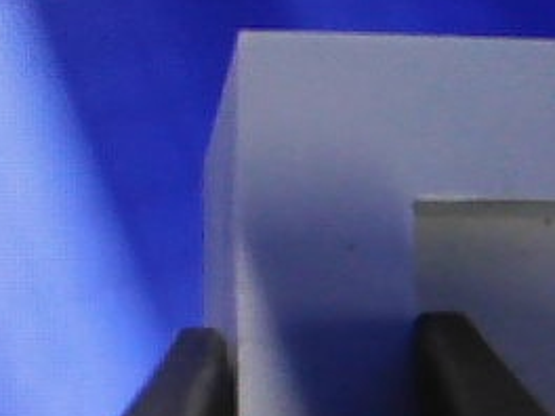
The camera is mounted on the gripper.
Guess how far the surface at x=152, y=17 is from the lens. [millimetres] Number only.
384
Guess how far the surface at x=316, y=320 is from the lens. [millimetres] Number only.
115
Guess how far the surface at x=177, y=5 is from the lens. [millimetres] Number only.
390
